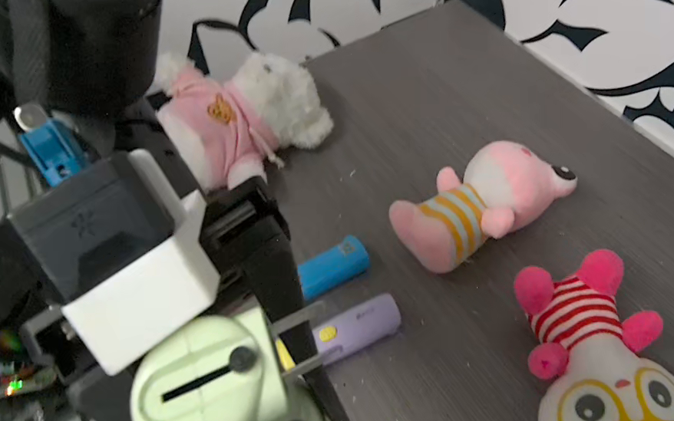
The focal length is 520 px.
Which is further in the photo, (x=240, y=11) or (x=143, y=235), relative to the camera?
(x=240, y=11)

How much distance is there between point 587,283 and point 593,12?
39.6 cm

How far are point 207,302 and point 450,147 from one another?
0.579m

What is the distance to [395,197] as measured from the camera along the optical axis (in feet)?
2.113

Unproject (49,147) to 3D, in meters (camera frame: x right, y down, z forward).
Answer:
(-0.075, -0.017, 0.150)

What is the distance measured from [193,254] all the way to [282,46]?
0.781 m

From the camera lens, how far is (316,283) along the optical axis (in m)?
0.553

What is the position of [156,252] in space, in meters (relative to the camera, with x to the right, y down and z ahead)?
(-0.045, 0.009, 0.142)

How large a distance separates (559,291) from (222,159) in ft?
1.323

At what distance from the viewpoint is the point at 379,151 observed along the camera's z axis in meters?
0.695

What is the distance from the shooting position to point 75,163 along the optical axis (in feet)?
0.494

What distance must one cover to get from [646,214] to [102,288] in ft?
2.020

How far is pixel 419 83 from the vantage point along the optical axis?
2.529 feet

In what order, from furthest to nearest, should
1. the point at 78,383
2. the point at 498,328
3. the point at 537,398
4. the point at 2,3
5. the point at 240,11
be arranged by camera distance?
the point at 240,11, the point at 498,328, the point at 537,398, the point at 78,383, the point at 2,3

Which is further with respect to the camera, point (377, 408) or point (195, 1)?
point (195, 1)

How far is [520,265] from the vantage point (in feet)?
1.849

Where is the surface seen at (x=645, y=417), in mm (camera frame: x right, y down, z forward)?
(236, 146, 378)

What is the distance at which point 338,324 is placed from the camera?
1.676ft

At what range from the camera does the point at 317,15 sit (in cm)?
87.2

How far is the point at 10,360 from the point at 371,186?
39.1cm

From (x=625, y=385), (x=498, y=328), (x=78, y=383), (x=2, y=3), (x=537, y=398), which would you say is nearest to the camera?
(x=2, y=3)

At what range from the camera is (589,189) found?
2.003 ft
